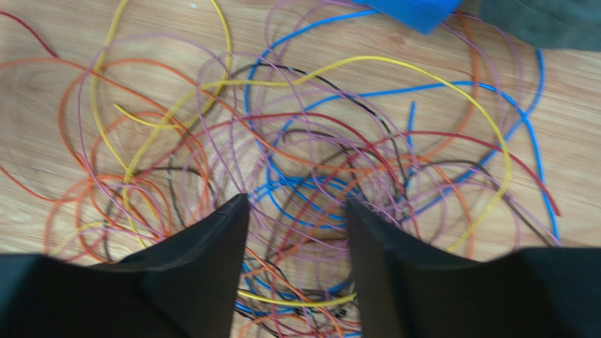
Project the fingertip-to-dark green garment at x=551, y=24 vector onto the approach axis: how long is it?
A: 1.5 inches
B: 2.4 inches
A
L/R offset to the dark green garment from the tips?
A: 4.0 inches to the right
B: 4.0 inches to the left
A
